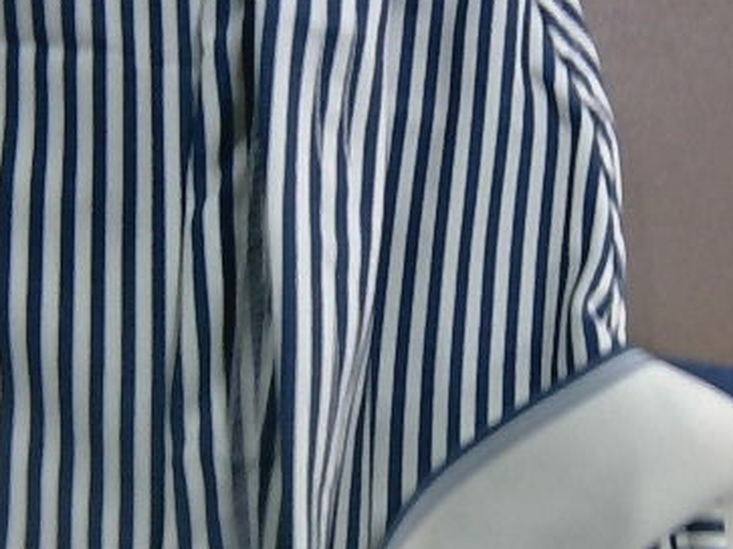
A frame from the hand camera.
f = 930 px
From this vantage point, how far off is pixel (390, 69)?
208 mm
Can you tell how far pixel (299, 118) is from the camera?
190 mm
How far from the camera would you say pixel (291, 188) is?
185 mm
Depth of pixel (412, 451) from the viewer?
194 mm
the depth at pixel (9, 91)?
204 mm
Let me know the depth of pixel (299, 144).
188 mm
